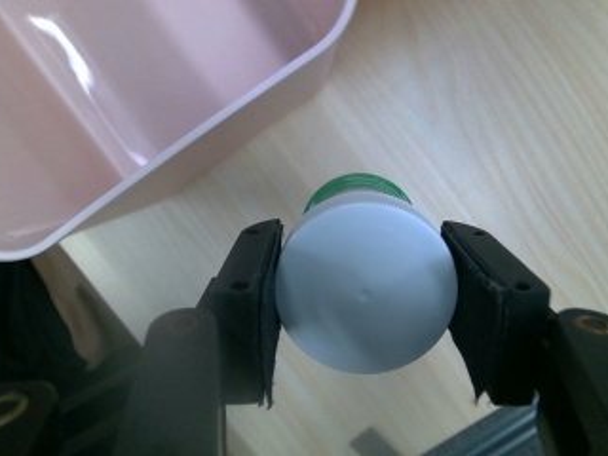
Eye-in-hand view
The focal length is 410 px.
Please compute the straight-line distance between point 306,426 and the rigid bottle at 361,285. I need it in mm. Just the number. 242
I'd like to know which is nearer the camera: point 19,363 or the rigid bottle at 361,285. rigid bottle at 361,285
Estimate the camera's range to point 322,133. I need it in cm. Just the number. 25.1
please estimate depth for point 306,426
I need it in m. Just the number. 0.290
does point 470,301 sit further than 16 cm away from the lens no
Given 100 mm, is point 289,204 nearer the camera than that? no
